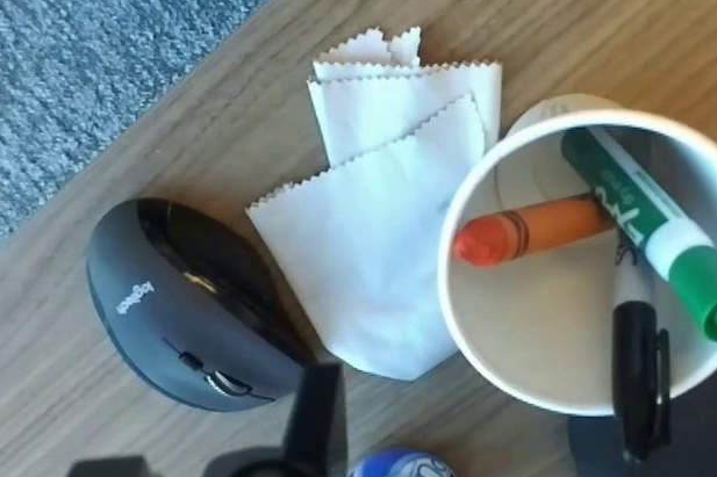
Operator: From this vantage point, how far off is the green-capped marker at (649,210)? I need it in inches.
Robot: around 10.0 inches
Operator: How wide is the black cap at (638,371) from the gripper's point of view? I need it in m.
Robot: around 0.016 meters
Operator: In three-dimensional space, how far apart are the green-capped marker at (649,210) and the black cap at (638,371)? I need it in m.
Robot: around 0.049 meters
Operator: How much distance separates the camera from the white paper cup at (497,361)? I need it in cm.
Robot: around 25.8 centimeters
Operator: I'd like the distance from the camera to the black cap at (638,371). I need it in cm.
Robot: around 24.4 centimeters
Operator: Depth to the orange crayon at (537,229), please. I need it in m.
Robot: around 0.254 meters
